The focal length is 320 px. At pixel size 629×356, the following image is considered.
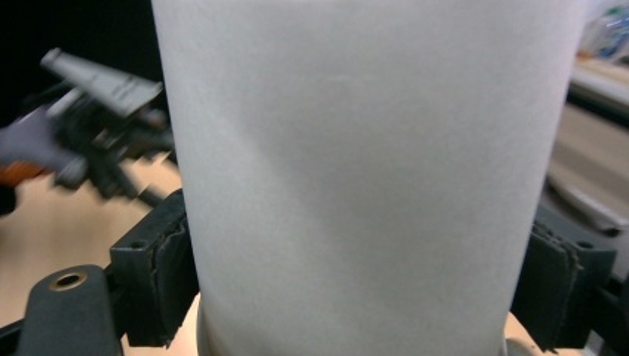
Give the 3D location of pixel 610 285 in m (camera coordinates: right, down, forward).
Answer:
(0.059, 0.022, 0.064)

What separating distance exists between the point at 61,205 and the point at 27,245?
0.072 meters

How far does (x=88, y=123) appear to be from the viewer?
30.8cm

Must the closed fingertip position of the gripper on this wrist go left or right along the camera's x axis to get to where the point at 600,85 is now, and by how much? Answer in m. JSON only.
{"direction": "right", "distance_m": 0.979}

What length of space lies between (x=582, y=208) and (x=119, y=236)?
2.078 m

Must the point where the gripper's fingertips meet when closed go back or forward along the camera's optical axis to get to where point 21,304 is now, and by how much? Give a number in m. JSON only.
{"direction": "forward", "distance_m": 0.231}

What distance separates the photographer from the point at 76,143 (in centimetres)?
30.2

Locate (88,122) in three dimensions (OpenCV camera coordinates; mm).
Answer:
(-217, -53, 308)

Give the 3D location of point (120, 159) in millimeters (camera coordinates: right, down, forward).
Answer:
(-197, -19, 328)

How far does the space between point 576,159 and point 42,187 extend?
1.641 metres

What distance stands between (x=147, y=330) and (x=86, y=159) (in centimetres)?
30.3

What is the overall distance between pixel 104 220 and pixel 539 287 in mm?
509

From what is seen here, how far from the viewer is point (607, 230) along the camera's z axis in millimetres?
1617

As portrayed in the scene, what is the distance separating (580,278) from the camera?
63 millimetres

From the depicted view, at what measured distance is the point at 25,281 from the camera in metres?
0.364

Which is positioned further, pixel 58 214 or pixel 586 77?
pixel 586 77

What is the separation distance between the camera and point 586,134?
121.9 cm

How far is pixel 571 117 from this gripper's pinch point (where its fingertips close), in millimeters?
1521

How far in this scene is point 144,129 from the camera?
0.365 m

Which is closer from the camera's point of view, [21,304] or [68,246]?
[21,304]

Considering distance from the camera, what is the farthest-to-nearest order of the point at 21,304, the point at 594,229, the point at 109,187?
1. the point at 594,229
2. the point at 21,304
3. the point at 109,187

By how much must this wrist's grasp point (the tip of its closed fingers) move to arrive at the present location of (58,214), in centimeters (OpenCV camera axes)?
(-36.1, 4.4, 32.9)

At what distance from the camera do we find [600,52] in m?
1.227

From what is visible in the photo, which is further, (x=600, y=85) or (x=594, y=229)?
(x=594, y=229)

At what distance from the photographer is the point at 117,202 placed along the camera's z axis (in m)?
0.476

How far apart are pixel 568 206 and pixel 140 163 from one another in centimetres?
204.7

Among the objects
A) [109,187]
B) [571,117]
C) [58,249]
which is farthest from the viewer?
[571,117]
